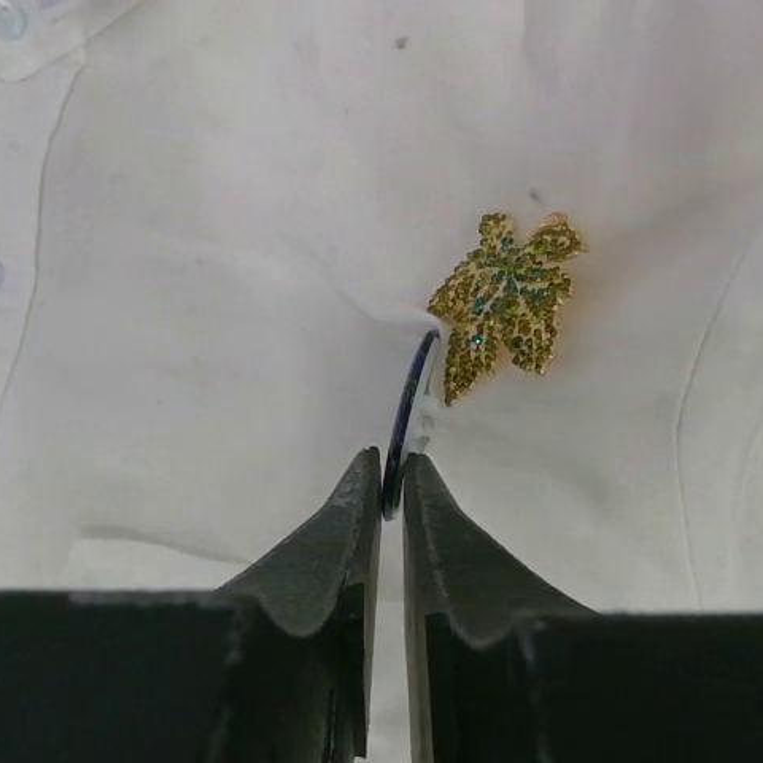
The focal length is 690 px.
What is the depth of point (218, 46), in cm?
17.0
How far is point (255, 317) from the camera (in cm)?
17.7
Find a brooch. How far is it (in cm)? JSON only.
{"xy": [504, 302], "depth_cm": 17.3}
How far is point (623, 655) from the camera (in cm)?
3.2
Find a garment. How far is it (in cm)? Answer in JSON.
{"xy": [189, 239], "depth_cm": 17.5}
